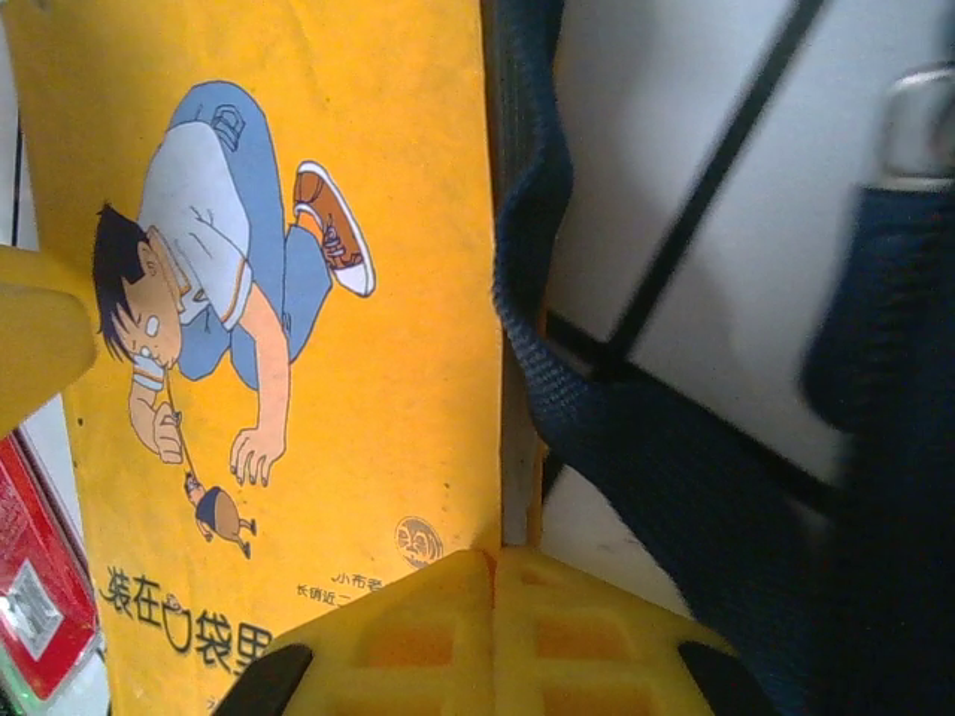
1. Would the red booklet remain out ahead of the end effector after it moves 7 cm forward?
yes
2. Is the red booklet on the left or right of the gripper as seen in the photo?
left
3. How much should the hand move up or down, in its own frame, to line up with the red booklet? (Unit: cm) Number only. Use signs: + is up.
-10.5
